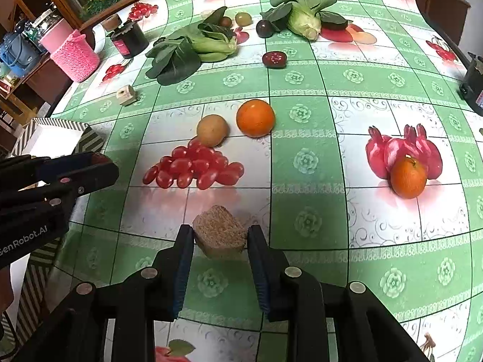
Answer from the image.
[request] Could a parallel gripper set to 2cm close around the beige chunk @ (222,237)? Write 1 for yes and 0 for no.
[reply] 0
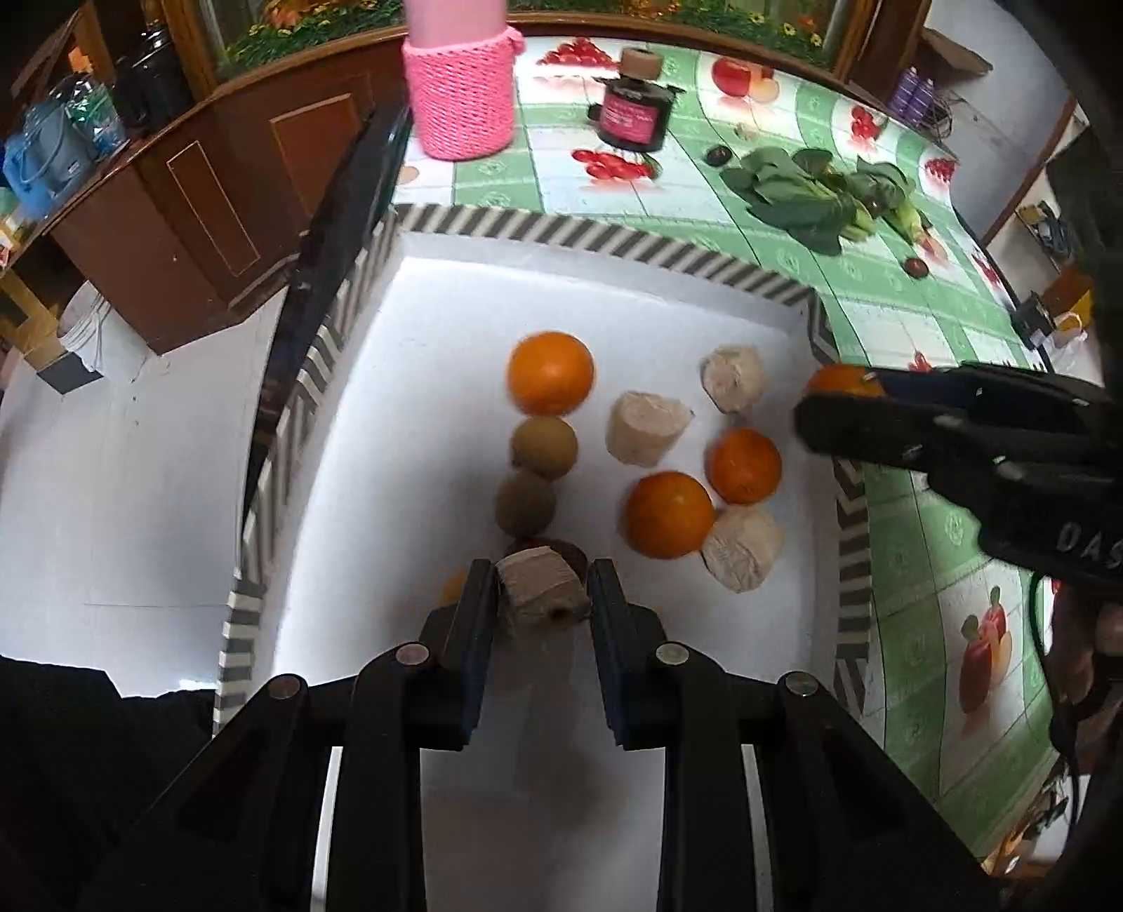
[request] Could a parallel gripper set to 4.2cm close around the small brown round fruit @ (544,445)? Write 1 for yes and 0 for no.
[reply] 1
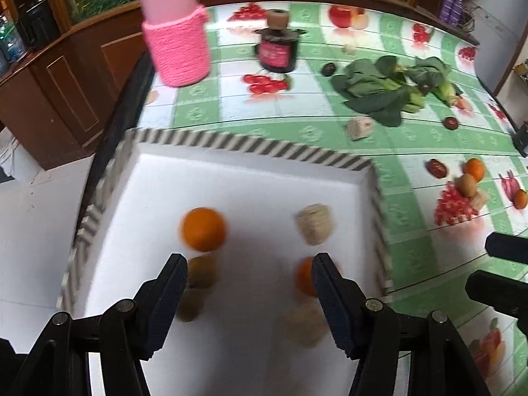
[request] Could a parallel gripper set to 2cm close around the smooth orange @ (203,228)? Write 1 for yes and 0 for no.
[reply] 0
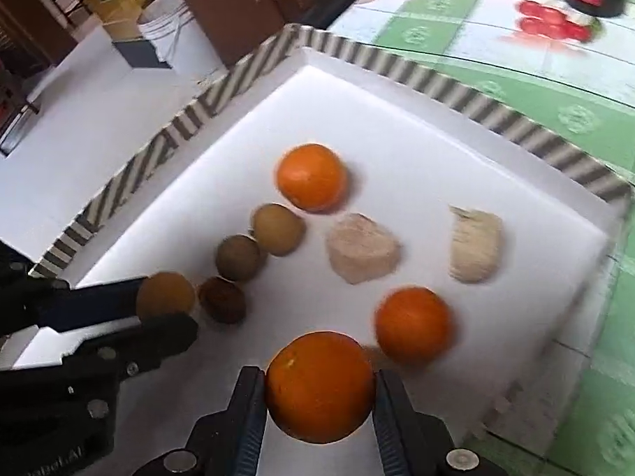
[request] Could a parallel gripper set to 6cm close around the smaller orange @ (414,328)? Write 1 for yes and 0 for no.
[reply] 1
